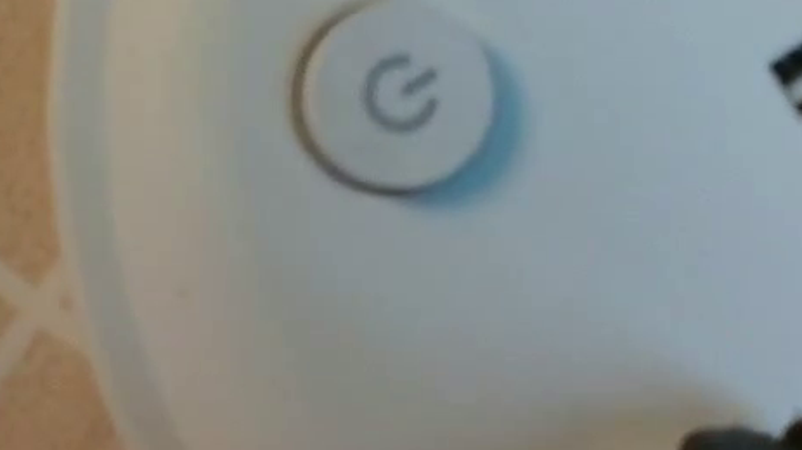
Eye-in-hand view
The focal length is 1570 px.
The power button measures 1.5 cm across.
